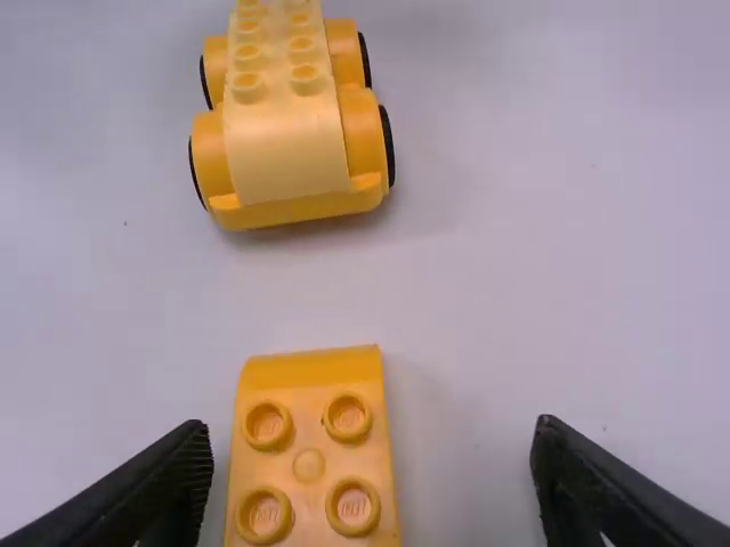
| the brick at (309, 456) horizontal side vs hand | Left |
